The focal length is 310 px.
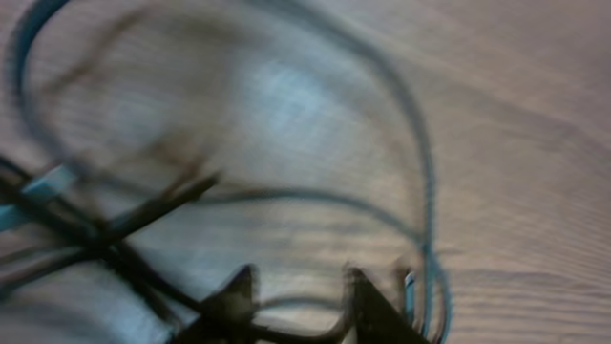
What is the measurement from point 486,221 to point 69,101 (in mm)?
240

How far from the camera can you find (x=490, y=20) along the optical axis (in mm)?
172

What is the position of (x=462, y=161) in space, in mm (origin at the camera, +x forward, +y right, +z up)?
(188, 95, 7)

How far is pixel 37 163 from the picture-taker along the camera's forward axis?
0.14m

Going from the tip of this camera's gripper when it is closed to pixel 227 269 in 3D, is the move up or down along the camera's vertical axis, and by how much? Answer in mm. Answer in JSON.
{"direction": "down", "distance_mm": 19}

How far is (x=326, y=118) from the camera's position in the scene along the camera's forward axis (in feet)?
0.53

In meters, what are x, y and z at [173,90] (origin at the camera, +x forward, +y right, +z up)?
(0.142, -0.061, 0.038)

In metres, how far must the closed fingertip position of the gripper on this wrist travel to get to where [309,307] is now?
0.10

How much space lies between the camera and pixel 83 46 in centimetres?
13.0

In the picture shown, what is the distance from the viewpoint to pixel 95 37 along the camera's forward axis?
13.0 cm

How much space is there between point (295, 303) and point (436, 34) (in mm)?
170

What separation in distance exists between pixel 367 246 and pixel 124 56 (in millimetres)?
158

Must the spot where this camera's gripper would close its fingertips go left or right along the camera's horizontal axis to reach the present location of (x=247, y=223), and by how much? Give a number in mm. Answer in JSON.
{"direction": "left", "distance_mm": 30}

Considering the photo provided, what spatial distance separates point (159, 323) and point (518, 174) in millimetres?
234

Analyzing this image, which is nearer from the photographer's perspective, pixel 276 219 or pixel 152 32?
pixel 152 32

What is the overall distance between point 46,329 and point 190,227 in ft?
0.28

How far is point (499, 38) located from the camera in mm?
176

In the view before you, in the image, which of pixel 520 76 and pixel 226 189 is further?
pixel 520 76

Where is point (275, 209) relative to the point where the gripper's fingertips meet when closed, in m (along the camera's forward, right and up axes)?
(0.071, -0.016, 0.014)

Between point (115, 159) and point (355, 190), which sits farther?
point (355, 190)

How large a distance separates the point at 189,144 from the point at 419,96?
124 millimetres

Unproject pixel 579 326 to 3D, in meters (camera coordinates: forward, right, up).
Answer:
(0.250, 0.222, -0.125)

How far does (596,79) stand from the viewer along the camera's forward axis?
0.20 meters

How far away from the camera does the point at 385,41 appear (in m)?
0.16

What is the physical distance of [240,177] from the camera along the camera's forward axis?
0.16 m
